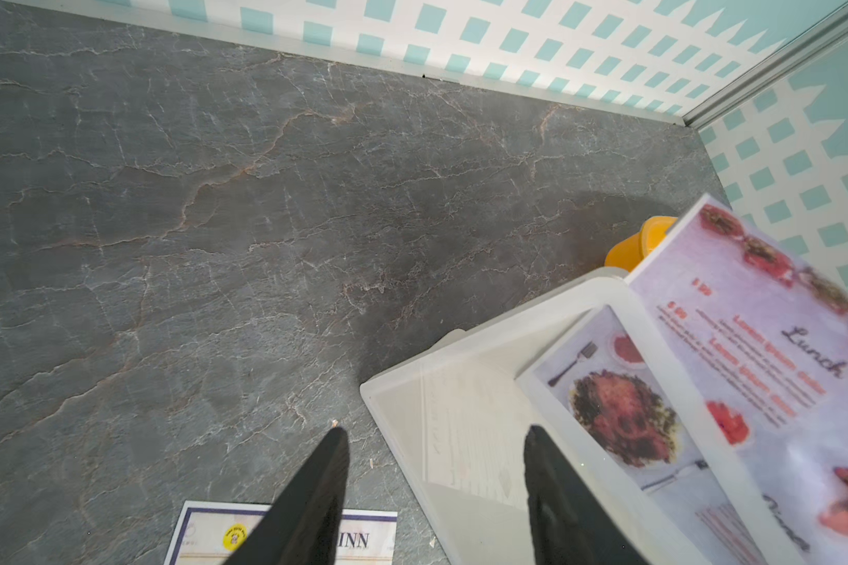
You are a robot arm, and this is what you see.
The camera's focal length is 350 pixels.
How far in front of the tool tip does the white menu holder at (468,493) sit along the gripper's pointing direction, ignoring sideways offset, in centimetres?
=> 7.2
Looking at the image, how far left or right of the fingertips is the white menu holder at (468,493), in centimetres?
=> 2.3 to the right
